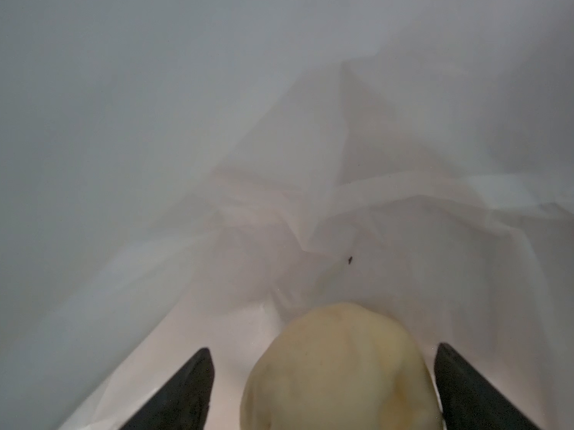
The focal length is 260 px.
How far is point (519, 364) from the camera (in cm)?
10.3
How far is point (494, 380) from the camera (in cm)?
10.6
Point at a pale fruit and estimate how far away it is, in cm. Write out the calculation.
Location: (340, 371)
Edges: (254, 366), (426, 366)
Size in the image = 426 - 254 = 172 px
Actual size ≈ 6.0 cm
Depth = focal length * actual size / size in the image = 260 * 6.0 / 172 = 9.1 cm
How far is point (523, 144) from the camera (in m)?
0.100
